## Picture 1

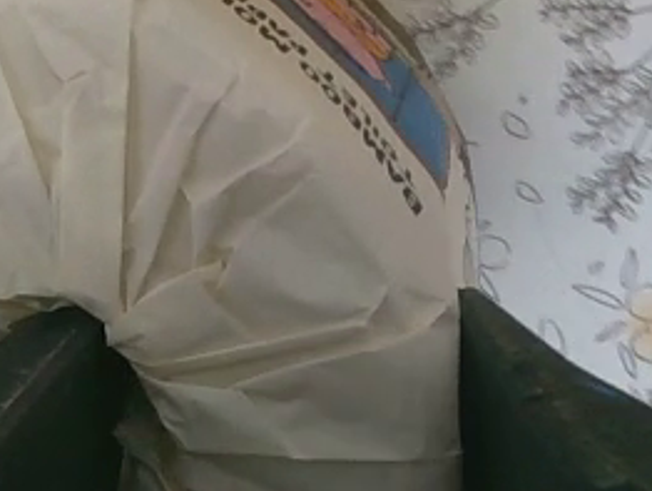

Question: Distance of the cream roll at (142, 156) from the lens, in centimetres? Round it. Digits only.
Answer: 11

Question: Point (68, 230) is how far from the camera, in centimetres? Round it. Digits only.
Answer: 11

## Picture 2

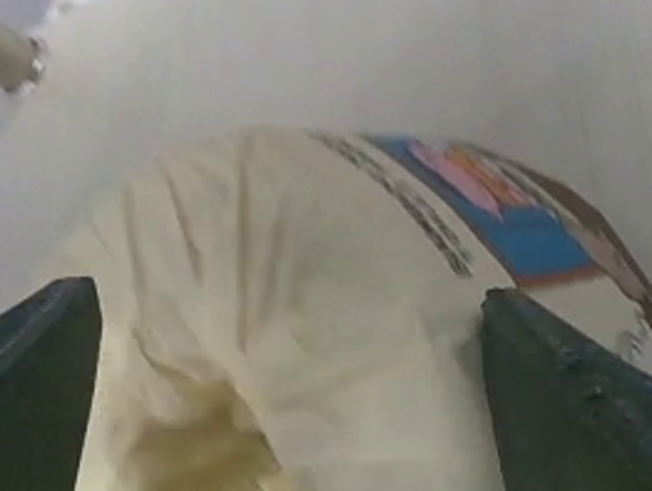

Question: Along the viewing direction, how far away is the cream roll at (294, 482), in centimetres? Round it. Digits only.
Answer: 15

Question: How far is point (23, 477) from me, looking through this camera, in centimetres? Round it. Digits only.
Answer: 11

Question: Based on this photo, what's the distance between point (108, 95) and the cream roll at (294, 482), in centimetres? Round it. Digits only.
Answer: 27

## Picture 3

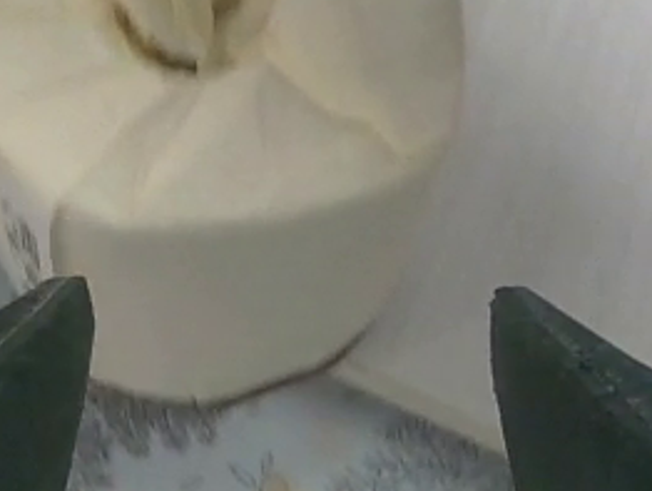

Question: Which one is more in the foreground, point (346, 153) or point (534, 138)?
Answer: point (346, 153)

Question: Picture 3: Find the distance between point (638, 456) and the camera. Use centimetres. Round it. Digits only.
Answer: 9

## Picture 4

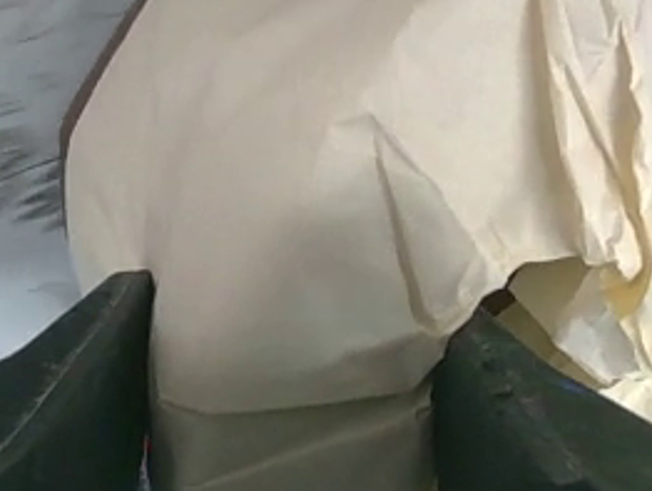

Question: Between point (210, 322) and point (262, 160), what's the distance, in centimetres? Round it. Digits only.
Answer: 2

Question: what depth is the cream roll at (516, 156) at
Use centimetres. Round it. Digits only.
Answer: 11

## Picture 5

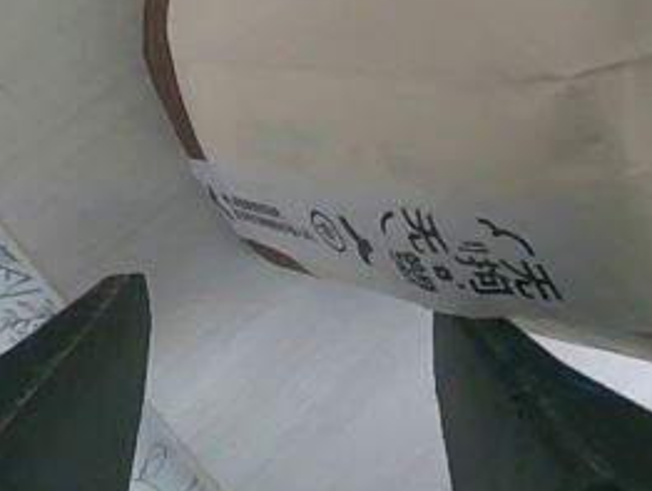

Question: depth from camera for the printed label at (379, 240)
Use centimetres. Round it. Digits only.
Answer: 13

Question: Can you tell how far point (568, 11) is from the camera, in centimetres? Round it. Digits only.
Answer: 9

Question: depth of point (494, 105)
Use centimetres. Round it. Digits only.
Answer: 10

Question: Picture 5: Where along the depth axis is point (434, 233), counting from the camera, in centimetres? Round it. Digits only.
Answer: 12

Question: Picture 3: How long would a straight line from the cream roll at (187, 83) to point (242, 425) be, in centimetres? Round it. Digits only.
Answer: 18

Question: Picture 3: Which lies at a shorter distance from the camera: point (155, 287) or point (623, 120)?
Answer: point (155, 287)

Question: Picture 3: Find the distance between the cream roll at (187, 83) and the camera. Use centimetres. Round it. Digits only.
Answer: 19

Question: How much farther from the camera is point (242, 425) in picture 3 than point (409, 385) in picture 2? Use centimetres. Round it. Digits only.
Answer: 19

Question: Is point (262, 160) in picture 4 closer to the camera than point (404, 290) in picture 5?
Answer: yes

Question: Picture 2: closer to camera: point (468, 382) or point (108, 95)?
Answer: point (468, 382)

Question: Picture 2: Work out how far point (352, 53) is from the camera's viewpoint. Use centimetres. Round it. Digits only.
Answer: 32

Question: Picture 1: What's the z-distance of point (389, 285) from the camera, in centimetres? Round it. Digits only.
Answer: 12

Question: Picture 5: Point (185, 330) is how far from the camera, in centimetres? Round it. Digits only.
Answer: 20

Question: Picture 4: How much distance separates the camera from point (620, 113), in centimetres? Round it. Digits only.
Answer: 12

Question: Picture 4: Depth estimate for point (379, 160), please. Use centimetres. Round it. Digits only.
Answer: 11

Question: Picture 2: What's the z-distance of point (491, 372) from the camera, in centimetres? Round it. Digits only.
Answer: 15

